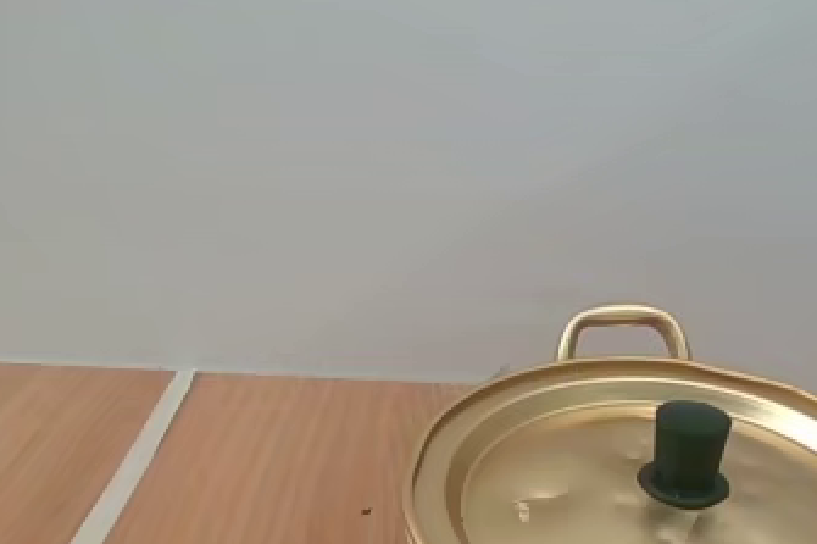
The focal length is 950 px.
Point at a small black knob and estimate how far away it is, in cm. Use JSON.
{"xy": [684, 476], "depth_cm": 27.7}
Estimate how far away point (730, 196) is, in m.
0.453
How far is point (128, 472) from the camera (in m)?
0.404
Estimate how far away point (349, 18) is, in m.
0.407
